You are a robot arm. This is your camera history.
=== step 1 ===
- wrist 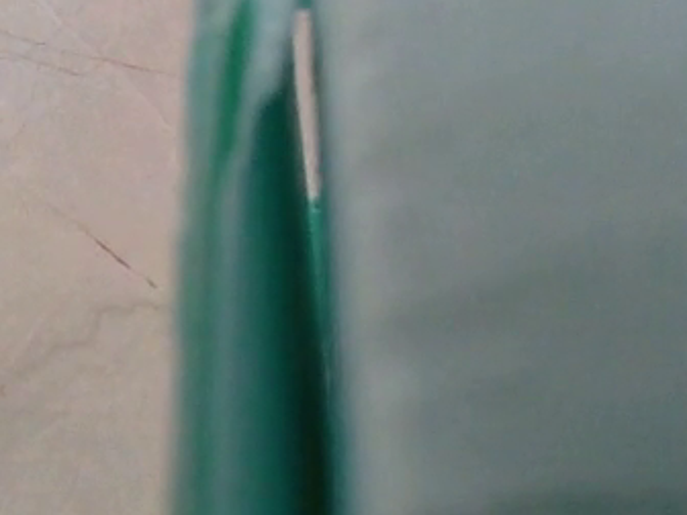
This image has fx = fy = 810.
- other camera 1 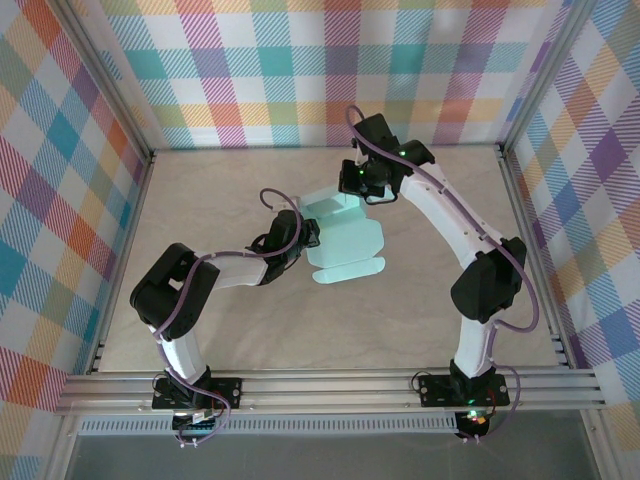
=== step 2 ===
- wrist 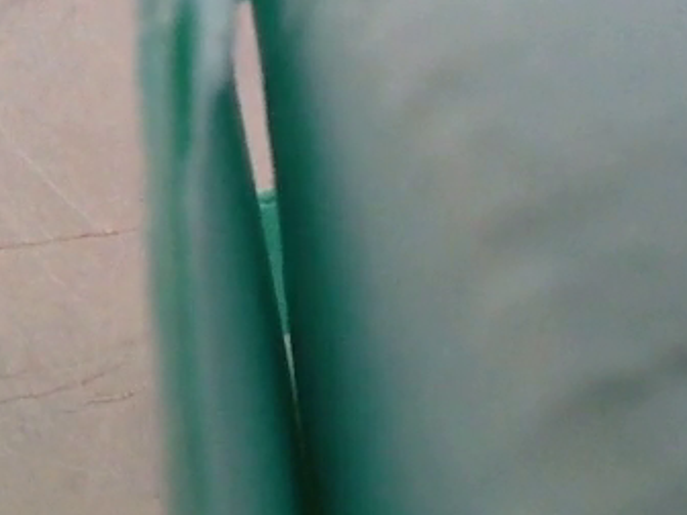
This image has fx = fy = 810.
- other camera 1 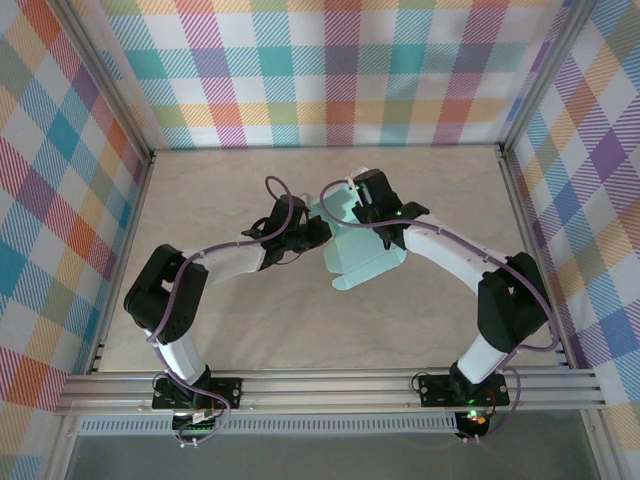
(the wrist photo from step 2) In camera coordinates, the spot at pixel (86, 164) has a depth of 180 millimetres.
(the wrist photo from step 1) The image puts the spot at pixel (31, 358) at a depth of 167 millimetres.
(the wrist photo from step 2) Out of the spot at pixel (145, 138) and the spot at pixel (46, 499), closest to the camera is the spot at pixel (46, 499).
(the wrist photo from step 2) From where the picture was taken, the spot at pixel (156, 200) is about 192 millimetres away.
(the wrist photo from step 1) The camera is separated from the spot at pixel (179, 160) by 212 millimetres.
